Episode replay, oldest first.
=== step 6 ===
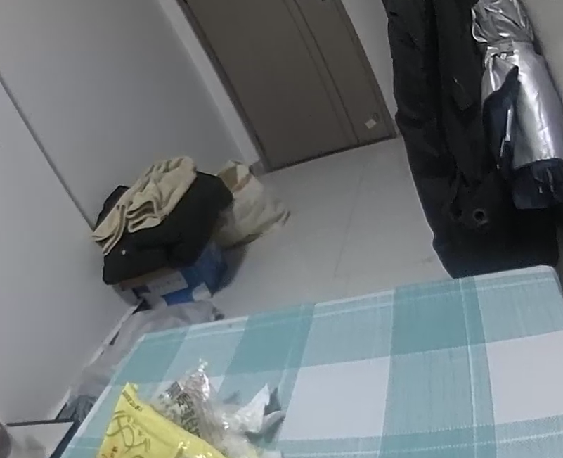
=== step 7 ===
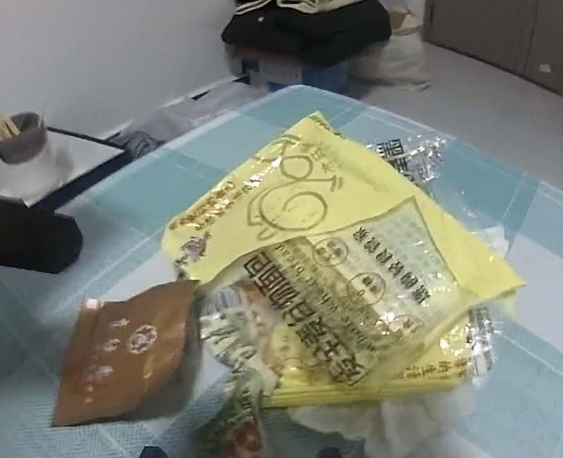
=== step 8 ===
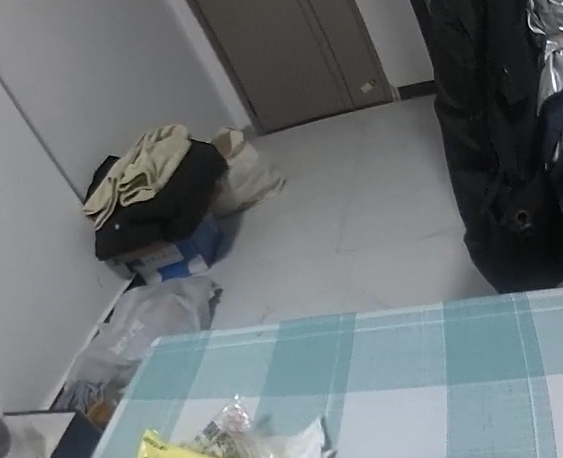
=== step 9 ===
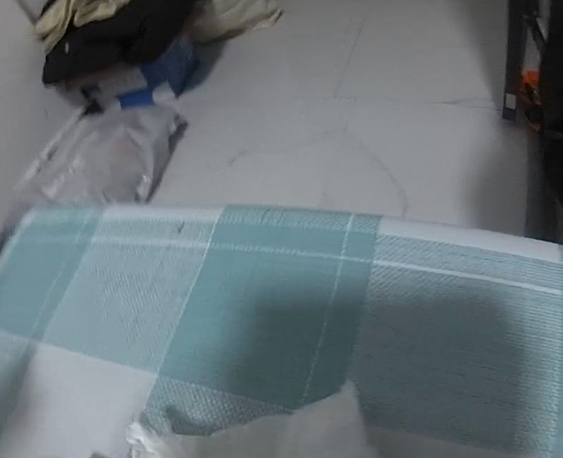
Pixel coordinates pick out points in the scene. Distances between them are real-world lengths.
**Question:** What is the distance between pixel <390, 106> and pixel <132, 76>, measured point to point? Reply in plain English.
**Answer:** ~68 centimeters

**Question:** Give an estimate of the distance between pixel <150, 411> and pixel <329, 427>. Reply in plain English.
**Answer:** About 7 centimeters apart.

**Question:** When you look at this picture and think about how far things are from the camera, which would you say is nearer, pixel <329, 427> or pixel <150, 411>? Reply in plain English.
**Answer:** Should be pixel <329, 427>.

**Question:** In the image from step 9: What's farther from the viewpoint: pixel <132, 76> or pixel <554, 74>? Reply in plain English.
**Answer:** It would be pixel <132, 76>.

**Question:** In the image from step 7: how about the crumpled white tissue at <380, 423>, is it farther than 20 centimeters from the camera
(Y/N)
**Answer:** N

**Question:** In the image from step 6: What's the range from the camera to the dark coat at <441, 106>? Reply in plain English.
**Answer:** About 42 centimeters from the camera.

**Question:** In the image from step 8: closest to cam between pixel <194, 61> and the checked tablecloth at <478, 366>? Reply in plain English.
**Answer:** Going with the checked tablecloth at <478, 366>.

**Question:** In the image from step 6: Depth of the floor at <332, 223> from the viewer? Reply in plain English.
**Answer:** Depth: 162 centimeters.

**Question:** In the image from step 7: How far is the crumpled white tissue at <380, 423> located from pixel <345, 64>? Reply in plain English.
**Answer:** Roughly 139 centimeters in a straight line.

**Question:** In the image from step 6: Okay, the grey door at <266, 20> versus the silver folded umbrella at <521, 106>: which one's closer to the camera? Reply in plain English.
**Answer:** Should be the silver folded umbrella.

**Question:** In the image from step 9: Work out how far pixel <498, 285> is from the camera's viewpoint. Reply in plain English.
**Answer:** I'd say 13 centimeters.

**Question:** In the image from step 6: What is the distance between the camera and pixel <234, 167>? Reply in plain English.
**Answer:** 182 centimeters, roughly.

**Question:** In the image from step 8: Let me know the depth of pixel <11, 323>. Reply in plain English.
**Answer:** Looks like 99 centimeters.

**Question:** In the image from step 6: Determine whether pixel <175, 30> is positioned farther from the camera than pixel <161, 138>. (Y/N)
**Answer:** Y

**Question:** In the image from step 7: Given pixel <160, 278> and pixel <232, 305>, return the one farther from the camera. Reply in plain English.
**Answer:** Pixel <160, 278>, by depth.

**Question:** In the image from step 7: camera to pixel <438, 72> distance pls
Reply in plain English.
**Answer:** Roughly 179 centimeters from the viewpoint.

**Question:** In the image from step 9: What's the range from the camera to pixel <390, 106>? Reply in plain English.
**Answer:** Somewhere near 92 centimeters.

